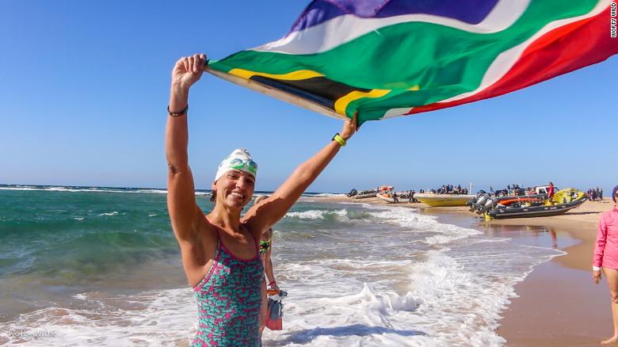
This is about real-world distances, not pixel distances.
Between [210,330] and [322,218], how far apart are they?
30666 millimetres

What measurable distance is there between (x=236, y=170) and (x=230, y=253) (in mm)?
430

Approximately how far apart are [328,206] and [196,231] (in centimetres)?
5337

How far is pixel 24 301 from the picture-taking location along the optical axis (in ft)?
26.0

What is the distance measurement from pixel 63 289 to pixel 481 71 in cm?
898

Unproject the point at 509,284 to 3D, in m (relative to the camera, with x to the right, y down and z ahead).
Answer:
(3.98, 2.21, 9.15)

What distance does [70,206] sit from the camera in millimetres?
38656

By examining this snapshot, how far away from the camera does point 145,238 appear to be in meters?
16.9

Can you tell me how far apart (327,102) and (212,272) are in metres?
1.53

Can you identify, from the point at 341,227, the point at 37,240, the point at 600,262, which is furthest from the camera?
the point at 341,227

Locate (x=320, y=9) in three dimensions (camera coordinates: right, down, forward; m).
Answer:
(0.07, -0.99, 2.78)

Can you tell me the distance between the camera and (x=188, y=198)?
2.03 m

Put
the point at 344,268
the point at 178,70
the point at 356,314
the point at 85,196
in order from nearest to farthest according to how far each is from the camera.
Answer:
the point at 178,70 → the point at 356,314 → the point at 344,268 → the point at 85,196

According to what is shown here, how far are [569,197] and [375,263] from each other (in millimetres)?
24822

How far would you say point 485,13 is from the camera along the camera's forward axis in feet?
9.23

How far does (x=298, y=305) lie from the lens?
24.6 ft

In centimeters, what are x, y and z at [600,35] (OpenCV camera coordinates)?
(165, -79, 262)

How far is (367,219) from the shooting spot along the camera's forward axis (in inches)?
1292

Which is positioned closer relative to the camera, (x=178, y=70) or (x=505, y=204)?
(x=178, y=70)

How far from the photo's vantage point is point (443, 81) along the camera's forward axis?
306 centimetres

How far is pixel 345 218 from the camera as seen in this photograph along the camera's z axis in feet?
112

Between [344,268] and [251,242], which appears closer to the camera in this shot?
[251,242]

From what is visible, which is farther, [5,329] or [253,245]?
[5,329]
